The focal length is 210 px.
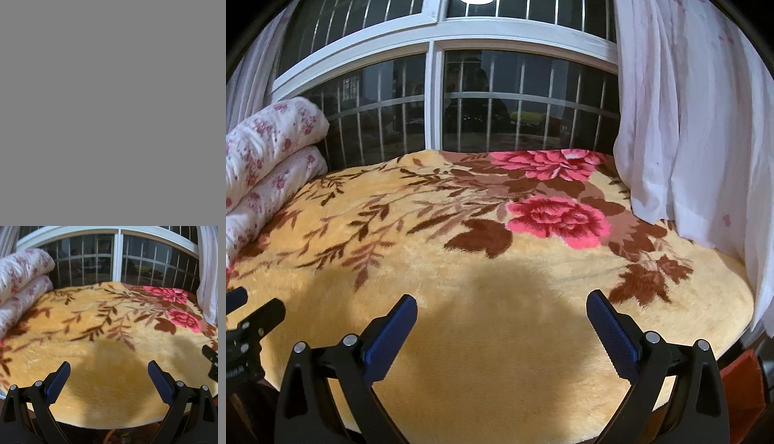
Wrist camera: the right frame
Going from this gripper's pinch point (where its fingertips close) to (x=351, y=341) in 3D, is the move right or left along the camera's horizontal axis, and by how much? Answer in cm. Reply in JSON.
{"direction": "left", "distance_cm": 6.1}

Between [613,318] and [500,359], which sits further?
[500,359]

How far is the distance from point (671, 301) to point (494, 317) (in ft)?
0.71

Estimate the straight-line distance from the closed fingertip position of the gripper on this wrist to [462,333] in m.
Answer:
0.07

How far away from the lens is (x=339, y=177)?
50.1cm

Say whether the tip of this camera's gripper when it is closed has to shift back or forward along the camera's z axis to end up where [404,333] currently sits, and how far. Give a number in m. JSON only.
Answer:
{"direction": "back", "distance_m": 0.040}

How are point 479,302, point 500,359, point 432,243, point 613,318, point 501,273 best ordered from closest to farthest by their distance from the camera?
point 613,318 < point 500,359 < point 479,302 < point 501,273 < point 432,243

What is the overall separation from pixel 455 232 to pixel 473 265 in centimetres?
8.0

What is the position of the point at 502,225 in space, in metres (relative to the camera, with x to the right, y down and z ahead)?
(0.002, -0.019, 0.358)

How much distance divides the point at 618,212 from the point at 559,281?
0.29 meters

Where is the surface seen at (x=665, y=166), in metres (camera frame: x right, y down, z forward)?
(0.425, -0.182, 0.404)

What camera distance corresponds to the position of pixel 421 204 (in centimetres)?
39.1

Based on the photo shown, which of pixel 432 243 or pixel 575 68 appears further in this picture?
pixel 575 68

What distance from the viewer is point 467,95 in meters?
0.63

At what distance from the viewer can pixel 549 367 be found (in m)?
0.14

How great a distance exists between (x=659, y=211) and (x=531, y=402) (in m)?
0.49

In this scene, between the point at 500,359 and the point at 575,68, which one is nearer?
the point at 500,359

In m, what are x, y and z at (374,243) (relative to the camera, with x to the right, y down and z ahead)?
(-0.205, 0.011, 0.294)

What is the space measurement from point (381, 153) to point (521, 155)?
0.57 meters

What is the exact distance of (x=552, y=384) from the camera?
0.13 meters

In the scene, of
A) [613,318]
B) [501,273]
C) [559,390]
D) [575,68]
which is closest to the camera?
[613,318]

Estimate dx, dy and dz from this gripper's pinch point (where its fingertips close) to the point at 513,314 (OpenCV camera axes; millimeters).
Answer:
(10, 40, 70)

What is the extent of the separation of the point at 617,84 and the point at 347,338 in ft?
3.30

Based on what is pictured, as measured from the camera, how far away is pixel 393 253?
0.932ft

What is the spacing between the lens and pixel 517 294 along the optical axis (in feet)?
0.75

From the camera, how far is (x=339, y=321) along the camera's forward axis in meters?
0.16

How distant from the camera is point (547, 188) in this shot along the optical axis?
497mm
